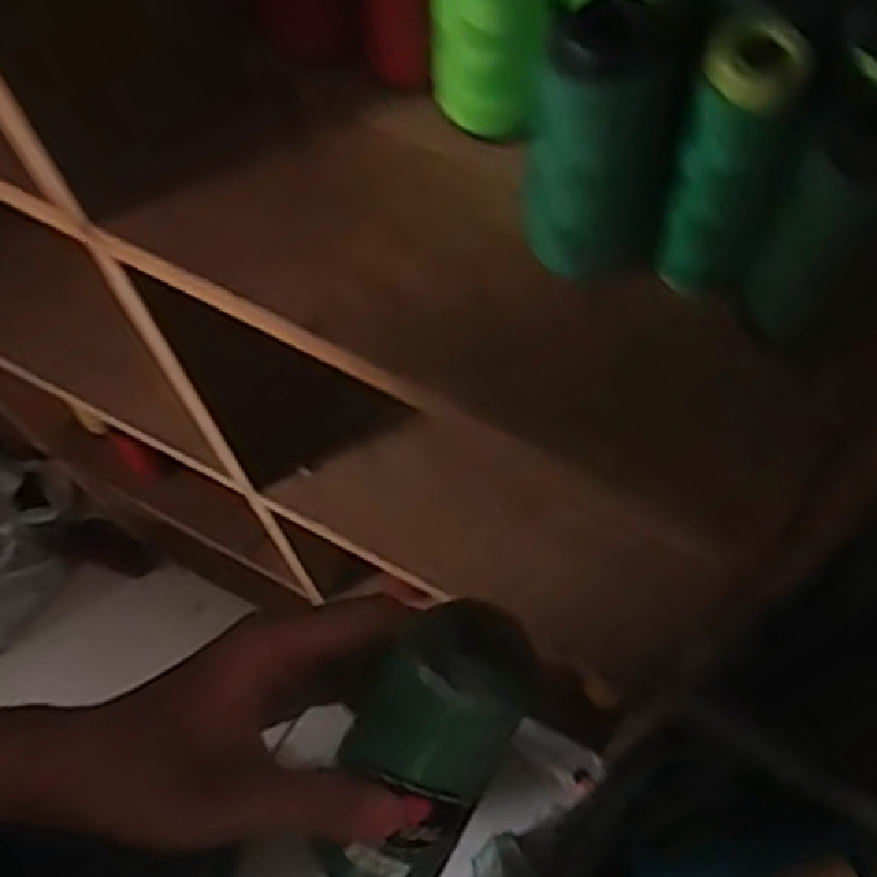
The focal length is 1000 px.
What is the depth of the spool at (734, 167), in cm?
37.6
